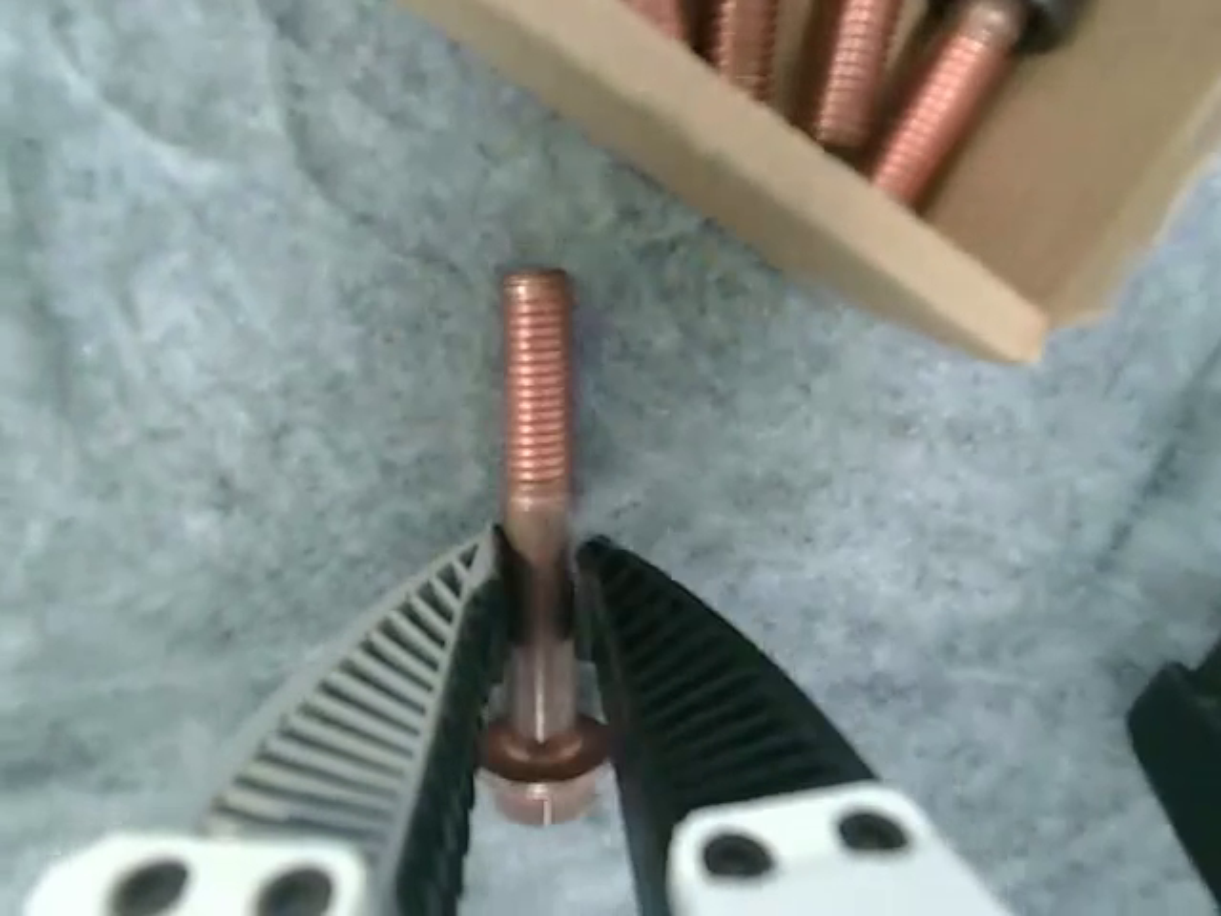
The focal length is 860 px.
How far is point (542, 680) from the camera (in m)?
0.127
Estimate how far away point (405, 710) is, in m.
0.094
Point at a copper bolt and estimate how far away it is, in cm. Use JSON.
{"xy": [973, 58], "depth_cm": 11.3}
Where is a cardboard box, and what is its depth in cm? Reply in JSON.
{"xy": [1065, 182], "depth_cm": 10.3}
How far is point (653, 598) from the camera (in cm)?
11.4
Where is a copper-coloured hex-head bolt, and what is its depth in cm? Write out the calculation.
Location: (544, 752)
Edge pixels: (545, 271), (545, 821)
Size in pixels = 821 - 271 = 550 px
True size ~ 7.9 cm
Depth = focal length * true size / size in pixels = 860 * 7.9 / 550 = 12.4 cm
